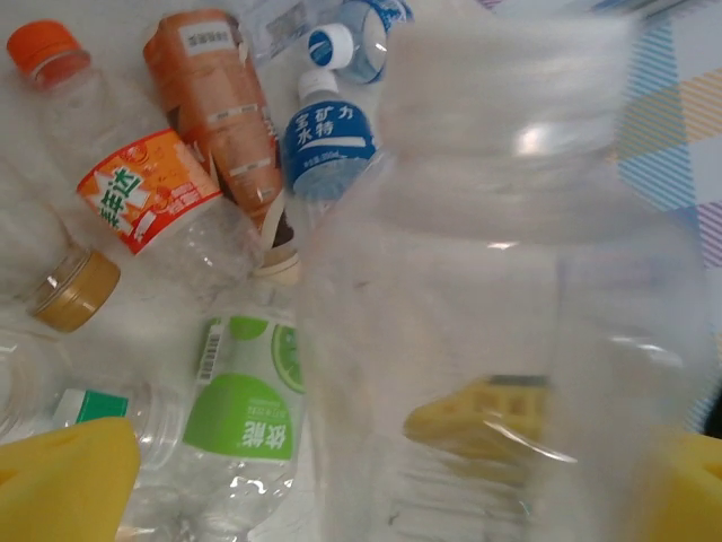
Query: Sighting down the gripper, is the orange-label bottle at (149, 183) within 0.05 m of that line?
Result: Nope
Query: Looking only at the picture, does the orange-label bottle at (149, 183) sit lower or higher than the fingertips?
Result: Higher
